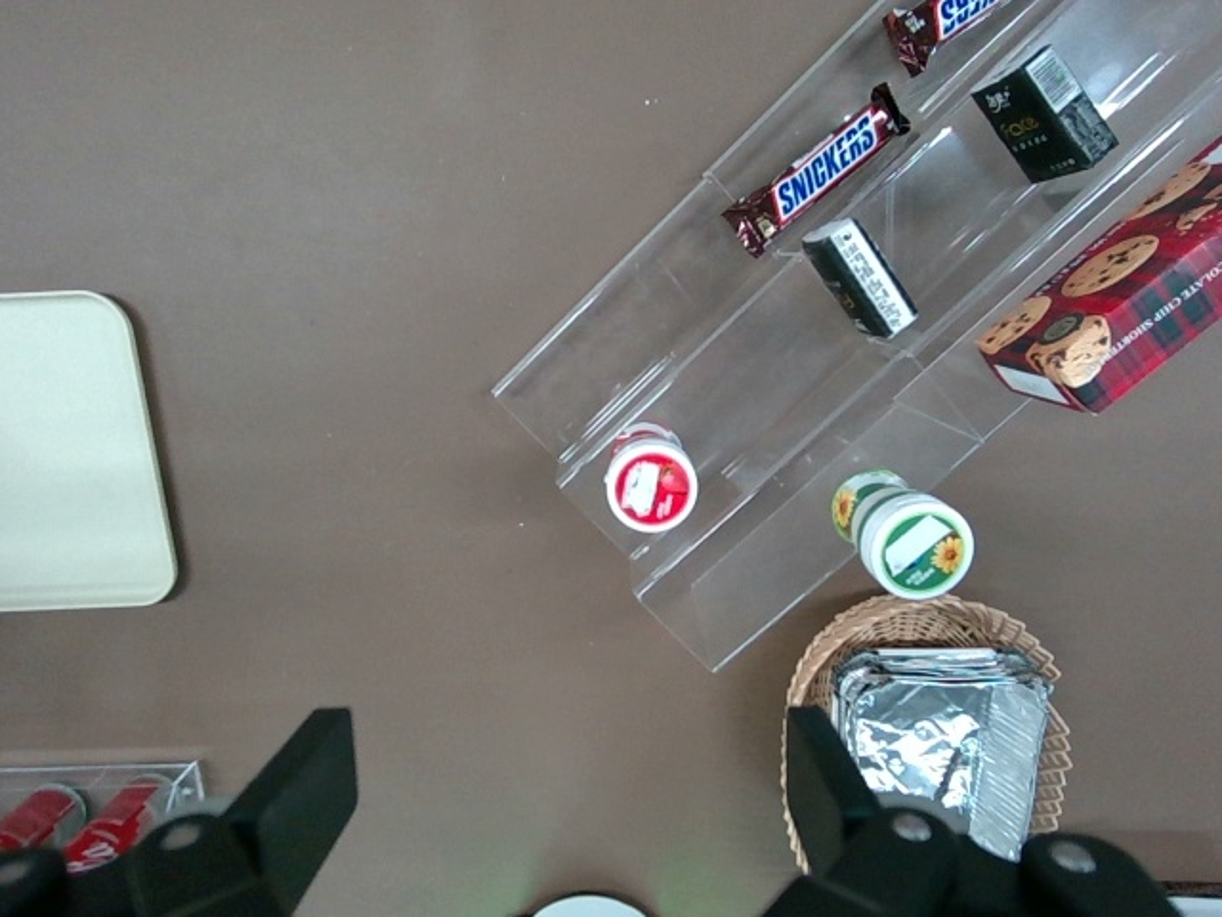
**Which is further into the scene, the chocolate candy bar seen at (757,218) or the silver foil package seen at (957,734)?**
I think the silver foil package.

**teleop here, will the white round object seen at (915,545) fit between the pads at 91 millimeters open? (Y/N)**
Y.

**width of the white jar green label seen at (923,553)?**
Best guess: 39 millimeters.

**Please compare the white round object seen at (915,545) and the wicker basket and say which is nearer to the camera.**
the white round object

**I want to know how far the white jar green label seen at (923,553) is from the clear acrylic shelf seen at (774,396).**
roughly 252 millimeters

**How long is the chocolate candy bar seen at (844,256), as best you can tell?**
Around 72 millimeters, longest side.

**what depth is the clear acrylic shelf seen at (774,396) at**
600 millimeters.

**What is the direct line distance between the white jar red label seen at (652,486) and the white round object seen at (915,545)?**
roughly 135 millimeters

